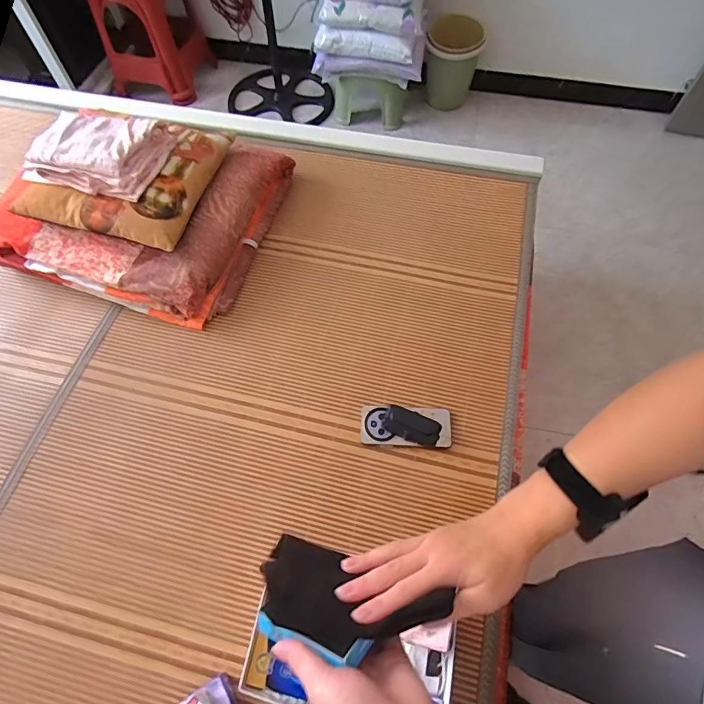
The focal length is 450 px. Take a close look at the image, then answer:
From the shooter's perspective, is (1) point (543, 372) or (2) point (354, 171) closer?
(2) point (354, 171)

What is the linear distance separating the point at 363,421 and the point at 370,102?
180.2 centimetres

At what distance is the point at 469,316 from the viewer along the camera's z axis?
1022mm

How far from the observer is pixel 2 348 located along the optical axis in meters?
0.992

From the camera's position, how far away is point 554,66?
1.952m

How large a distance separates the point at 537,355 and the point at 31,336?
1396 mm

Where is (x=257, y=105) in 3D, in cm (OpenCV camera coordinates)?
(-52.0, -135.3, 244.9)

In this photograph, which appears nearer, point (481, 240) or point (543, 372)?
point (481, 240)

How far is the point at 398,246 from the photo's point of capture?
1.123 m

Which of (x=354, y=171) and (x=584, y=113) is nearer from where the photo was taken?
(x=354, y=171)

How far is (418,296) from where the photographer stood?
1056 millimetres

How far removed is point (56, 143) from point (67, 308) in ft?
1.186

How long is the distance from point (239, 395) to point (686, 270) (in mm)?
1538

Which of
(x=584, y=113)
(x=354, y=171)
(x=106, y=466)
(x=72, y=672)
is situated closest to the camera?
(x=72, y=672)

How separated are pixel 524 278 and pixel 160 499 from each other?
914 millimetres

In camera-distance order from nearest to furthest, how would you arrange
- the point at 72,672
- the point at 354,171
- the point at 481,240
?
the point at 72,672 < the point at 481,240 < the point at 354,171

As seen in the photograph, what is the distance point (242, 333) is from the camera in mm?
1026

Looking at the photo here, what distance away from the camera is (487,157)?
1.224 meters

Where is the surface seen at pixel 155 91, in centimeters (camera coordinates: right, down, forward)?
(-105.7, -140.0, 239.9)

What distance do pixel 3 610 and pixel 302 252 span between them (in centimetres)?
90.2

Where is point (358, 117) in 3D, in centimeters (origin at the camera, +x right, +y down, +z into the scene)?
(3.1, -115.9, 220.7)

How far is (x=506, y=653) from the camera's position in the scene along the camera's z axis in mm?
715

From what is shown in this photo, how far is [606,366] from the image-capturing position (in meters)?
1.385
